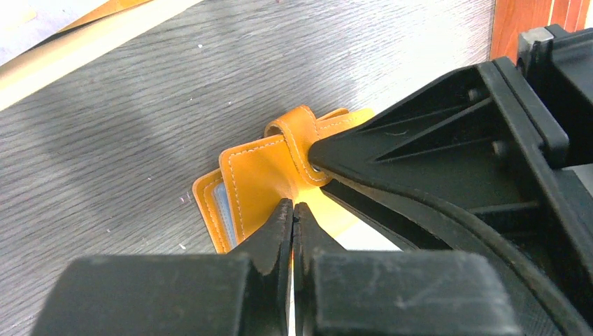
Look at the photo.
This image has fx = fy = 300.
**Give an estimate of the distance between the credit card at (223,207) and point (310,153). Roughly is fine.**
0.05 m.

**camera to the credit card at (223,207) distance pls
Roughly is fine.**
0.13 m.

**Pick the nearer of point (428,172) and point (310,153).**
Point (428,172).

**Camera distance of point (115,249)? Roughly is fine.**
0.11 m.

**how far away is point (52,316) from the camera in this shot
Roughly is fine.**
0.03 m.

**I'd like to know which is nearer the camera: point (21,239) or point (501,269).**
Point (501,269).

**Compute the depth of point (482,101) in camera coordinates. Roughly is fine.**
0.10 m.

